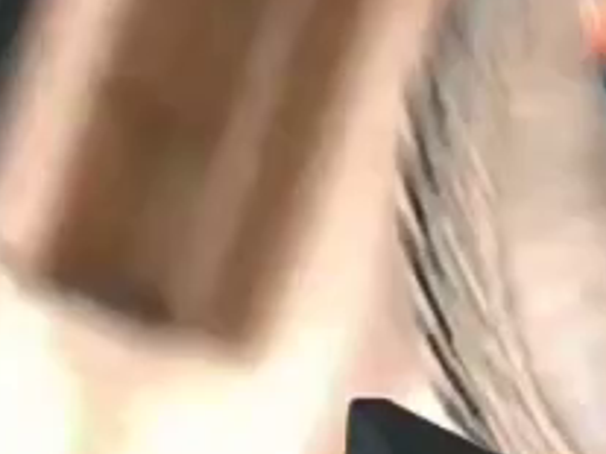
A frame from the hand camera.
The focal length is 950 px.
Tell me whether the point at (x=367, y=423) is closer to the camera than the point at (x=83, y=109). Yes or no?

Yes.

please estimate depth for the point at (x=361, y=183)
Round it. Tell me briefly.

Approximately 14 in.

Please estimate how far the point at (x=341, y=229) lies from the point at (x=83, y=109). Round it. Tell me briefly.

Around 4 in.

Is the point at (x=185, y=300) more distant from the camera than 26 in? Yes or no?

No.

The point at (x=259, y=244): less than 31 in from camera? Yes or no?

Yes.

